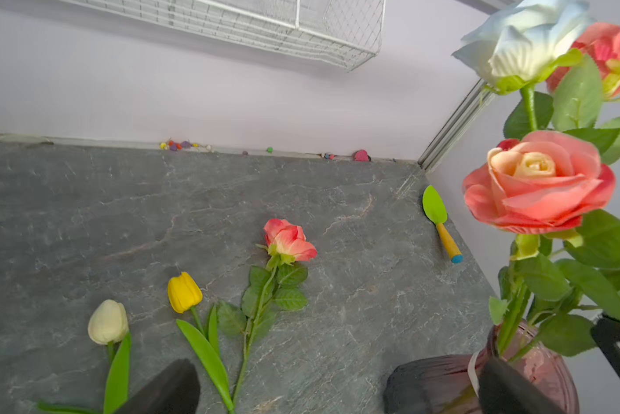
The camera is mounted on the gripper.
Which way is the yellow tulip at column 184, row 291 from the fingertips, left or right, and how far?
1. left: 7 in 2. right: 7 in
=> 1
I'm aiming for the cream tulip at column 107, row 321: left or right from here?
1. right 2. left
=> 2
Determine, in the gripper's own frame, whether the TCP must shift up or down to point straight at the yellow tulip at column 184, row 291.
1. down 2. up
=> 1
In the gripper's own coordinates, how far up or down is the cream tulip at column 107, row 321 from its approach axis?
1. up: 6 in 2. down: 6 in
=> 2
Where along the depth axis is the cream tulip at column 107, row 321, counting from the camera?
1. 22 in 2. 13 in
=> 2
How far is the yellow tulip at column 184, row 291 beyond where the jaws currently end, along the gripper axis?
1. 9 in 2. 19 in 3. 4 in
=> 1
